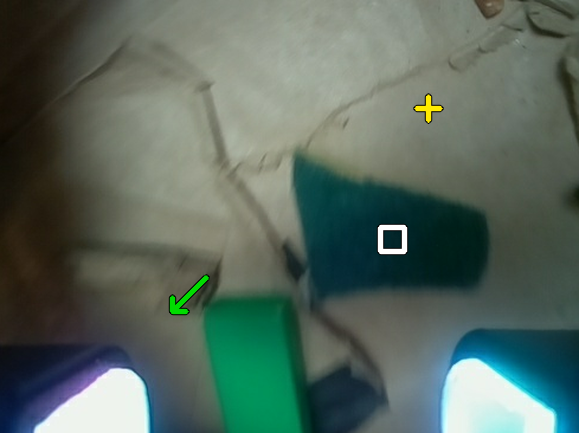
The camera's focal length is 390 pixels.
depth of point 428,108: 124 mm
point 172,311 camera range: 150 mm
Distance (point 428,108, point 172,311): 117 mm
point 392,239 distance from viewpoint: 107 mm
